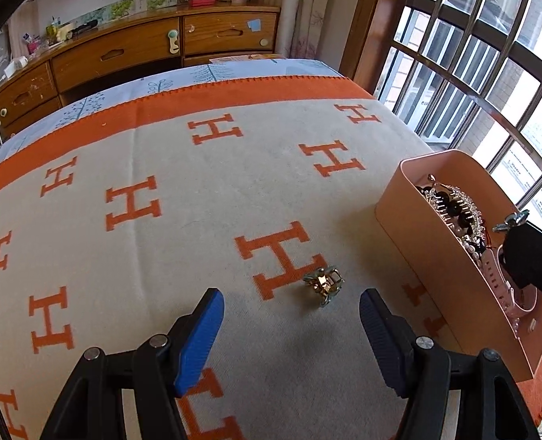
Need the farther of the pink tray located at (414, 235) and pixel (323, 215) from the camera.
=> pixel (323, 215)
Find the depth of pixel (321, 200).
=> 18.1 centimetres
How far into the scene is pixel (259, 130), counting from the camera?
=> 22.8 centimetres
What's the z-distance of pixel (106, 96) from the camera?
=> 27.7 centimetres
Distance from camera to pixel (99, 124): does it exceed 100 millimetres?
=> yep
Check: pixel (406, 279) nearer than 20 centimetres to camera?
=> yep
